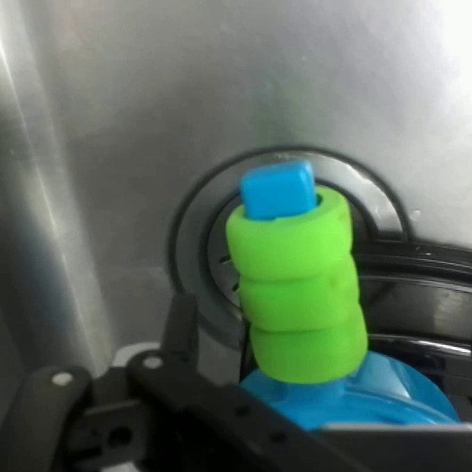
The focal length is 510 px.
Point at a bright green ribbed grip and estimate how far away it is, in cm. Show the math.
Pixel: (289, 251)
Edge pixels: (240, 300), (356, 277)
Size in the image = sqrt((356 - 240)^2 + (300 - 277)^2) = 118 px
True size ≈ 3.3 cm
Depth = focal length * true size / size in the image = 510 * 3.3 / 118 = 14.3 cm
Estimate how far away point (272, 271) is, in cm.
13.4
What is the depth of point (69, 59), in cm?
20.8
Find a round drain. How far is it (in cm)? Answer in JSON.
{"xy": [206, 274], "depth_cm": 25.2}
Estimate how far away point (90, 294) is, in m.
0.263
